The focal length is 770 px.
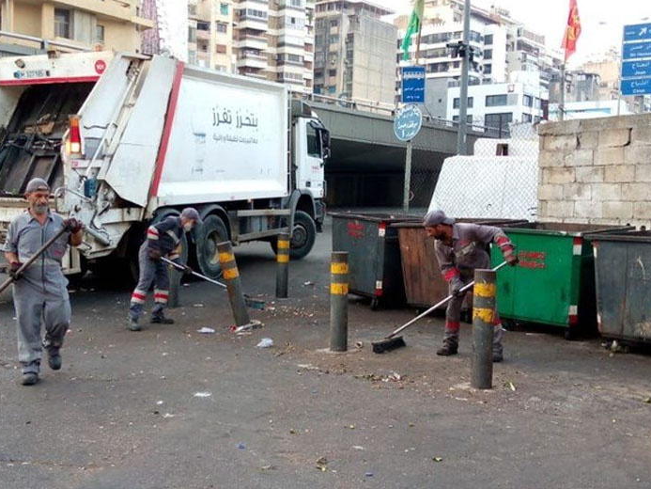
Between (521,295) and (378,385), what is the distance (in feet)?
9.14

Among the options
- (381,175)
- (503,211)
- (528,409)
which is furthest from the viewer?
(381,175)

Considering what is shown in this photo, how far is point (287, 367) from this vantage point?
22.3ft

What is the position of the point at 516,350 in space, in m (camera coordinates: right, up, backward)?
(1.85, -1.03, -7.69)

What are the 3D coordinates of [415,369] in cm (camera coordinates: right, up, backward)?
(78, -108, -681)

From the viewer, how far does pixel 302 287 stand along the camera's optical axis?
11.9 metres

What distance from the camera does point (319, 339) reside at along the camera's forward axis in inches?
316

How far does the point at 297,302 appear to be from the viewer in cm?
1048

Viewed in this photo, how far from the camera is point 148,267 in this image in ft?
28.3

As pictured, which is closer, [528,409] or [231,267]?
[528,409]

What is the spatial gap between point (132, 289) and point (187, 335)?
3392 mm

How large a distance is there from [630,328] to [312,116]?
875 cm

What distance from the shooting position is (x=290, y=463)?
4466 mm

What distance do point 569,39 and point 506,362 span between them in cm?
1539

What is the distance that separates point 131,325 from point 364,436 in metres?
4.13

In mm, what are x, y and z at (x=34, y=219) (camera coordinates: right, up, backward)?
(-2438, 209, -6324)

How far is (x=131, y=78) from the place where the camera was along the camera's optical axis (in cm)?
1001

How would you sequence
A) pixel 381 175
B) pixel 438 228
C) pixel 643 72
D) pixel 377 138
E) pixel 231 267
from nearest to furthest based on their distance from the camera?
pixel 438 228 < pixel 231 267 < pixel 643 72 < pixel 377 138 < pixel 381 175

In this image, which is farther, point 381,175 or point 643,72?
point 381,175

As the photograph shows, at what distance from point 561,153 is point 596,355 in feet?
15.8

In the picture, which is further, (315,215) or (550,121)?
(315,215)

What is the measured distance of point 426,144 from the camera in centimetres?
3419

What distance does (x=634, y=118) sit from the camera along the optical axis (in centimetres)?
1065
